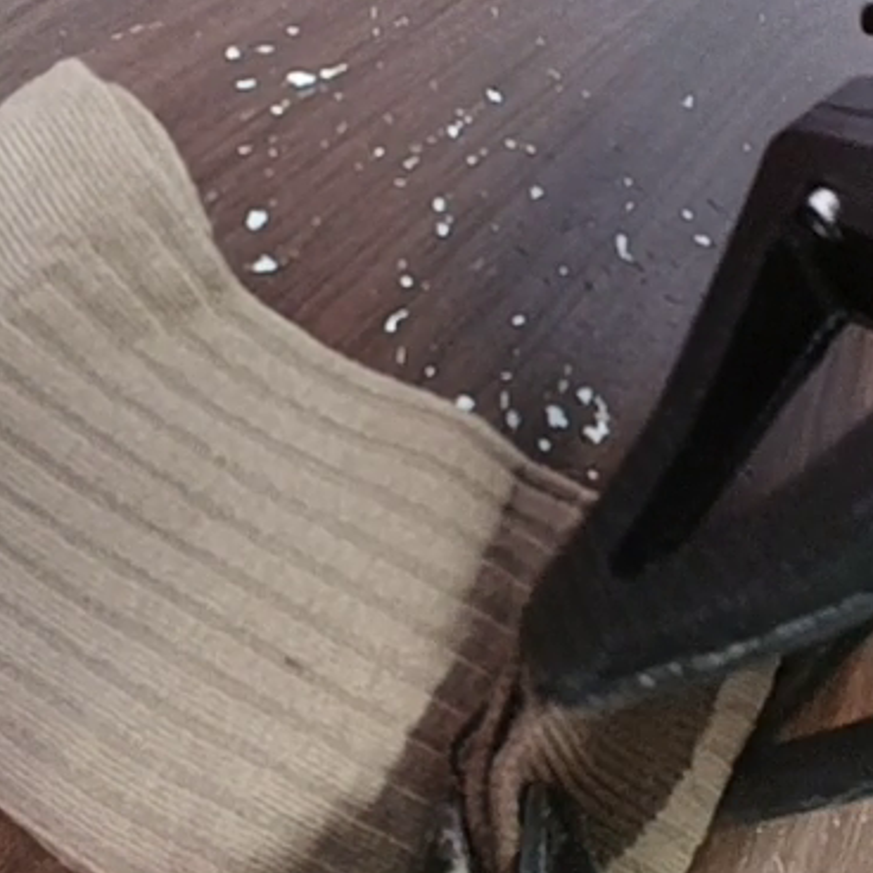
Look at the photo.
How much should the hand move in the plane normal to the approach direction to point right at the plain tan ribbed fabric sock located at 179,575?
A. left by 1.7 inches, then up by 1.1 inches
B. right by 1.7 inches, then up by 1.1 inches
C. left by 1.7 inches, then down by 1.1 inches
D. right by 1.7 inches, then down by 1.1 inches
A

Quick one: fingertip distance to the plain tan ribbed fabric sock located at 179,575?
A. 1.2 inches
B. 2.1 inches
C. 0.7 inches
B

